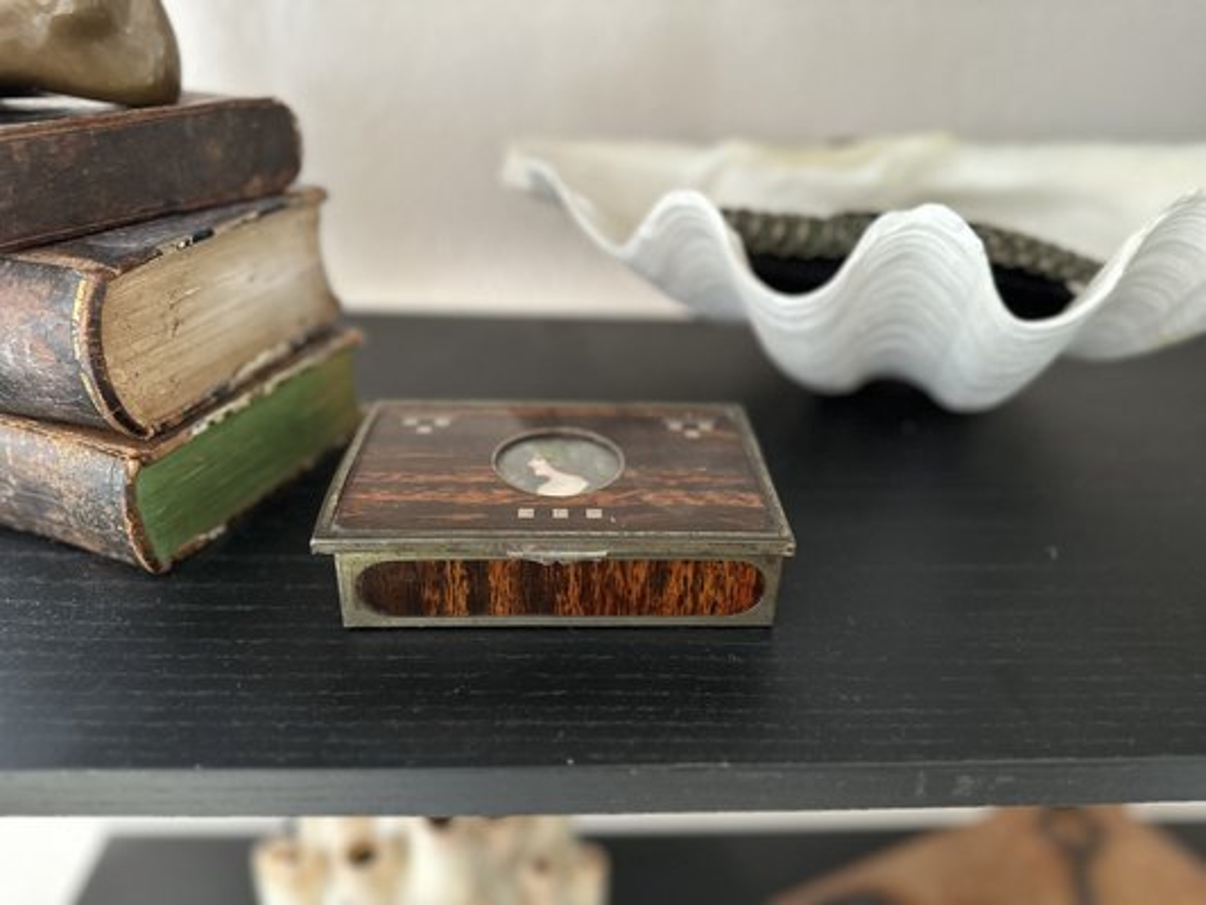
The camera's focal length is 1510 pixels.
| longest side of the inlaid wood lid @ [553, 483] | 14 cm |
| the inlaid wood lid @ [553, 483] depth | 47 cm |
